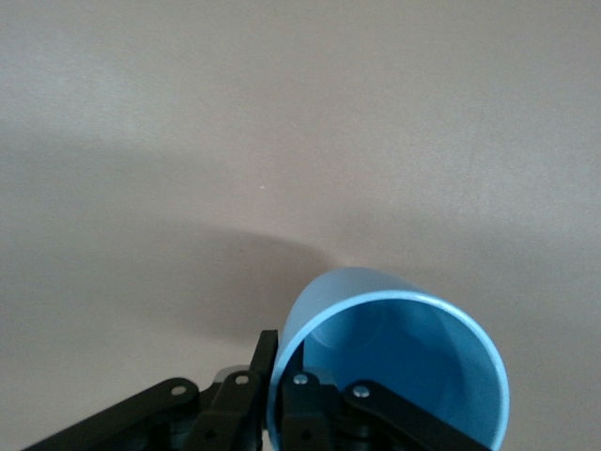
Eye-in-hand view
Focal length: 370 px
Euclidean point (x=290, y=303)–point (x=431, y=77) (centimeters): 17.0
Euclidean point (x=507, y=247)–point (x=295, y=379) (centimeters): 18.9
Euclidean point (x=384, y=148)–point (x=395, y=17) (centimeters): 7.8
farther from viewpoint point (x=395, y=17) vs point (x=25, y=415): point (x=25, y=415)
proximity winner point (x=431, y=77) vs point (x=295, y=379): point (x=295, y=379)
point (x=384, y=148) depth estimate (centimeters): 23.0
